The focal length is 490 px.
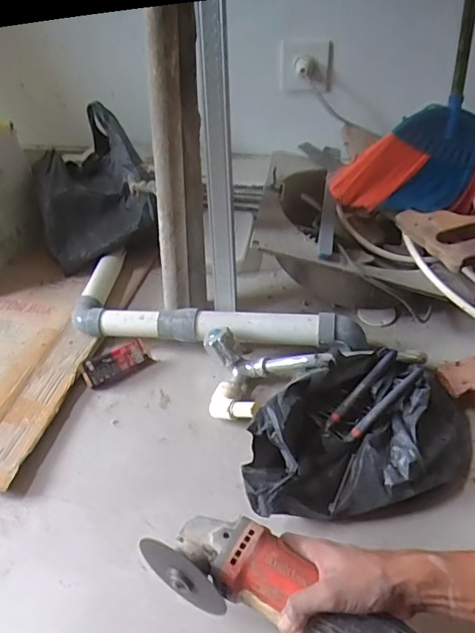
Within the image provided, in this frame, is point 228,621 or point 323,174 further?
point 323,174

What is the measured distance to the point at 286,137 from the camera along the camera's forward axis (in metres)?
0.984

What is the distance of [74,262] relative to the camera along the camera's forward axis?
928mm

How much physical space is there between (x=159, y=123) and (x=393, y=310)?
1.552ft

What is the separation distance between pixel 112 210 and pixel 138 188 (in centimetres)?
26.1

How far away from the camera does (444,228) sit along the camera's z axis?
0.750 metres

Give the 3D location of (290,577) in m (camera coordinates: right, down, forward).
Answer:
(0.047, 0.234, 0.440)

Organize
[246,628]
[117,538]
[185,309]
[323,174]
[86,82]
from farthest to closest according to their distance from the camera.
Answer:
[86,82] > [323,174] > [185,309] > [117,538] > [246,628]

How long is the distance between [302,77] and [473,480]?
0.712m

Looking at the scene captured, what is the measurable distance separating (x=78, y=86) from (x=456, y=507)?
3.423 ft

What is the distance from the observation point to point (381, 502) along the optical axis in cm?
57.4

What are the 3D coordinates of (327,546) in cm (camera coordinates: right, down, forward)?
(8.6, 22.1, 47.0)

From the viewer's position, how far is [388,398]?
617 millimetres

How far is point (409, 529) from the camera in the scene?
595mm

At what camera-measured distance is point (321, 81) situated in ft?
2.901

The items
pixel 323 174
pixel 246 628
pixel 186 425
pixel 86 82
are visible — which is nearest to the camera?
pixel 246 628

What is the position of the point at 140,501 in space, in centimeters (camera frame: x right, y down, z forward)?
(-12.6, 24.1, 64.0)

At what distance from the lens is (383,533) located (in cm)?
59.3

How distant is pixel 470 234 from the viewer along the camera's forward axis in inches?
28.78

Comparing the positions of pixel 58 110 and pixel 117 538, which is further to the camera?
pixel 58 110

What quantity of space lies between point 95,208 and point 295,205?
1.293 ft

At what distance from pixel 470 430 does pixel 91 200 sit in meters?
0.780

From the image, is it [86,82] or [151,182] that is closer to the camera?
[151,182]
